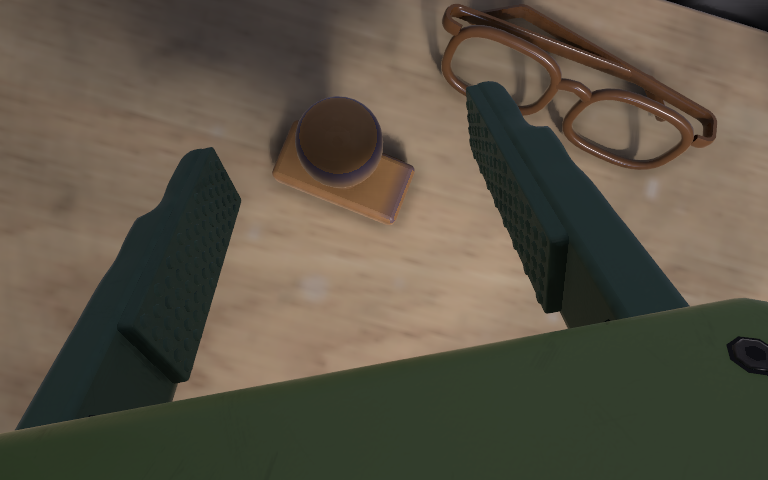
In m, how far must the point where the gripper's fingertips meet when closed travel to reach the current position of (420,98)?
0.094

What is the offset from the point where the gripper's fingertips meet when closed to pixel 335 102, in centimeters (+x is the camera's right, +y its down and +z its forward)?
(-0.4, -1.3, 0.2)

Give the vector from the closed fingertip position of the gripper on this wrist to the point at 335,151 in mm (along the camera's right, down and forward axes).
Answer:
(-3, 4, -1)

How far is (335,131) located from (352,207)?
0.210 feet

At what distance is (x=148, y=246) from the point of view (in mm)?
100

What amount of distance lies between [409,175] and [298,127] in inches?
2.70

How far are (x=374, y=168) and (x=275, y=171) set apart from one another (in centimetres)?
6.4

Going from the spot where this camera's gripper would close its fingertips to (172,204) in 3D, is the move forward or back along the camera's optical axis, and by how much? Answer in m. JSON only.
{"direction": "back", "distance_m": 0.030}

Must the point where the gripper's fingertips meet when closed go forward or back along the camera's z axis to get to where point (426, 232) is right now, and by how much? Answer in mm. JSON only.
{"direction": "forward", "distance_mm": 75}

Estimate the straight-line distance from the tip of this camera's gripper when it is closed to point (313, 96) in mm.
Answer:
88

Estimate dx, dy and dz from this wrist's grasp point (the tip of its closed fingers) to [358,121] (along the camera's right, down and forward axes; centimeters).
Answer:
(0.4, -0.7, 0.1)

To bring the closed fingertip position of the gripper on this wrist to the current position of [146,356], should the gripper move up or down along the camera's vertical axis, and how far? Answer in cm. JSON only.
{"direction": "down", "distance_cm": 5.7}

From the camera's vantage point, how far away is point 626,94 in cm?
18.6

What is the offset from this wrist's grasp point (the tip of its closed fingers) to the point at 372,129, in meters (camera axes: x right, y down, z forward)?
(0.009, -0.005, 0.003)

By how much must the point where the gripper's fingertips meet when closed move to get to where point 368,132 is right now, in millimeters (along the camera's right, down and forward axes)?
(8, -3, 2)

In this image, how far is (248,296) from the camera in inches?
8.25

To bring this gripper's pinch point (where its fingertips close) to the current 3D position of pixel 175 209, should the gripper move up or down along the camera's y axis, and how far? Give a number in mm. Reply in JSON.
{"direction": "down", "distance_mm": 25}

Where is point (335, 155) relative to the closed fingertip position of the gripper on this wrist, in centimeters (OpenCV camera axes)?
(-0.3, 0.5, 0.0)

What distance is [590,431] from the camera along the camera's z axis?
4.0 centimetres

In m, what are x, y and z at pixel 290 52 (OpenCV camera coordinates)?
(-0.047, -0.095, 0.218)
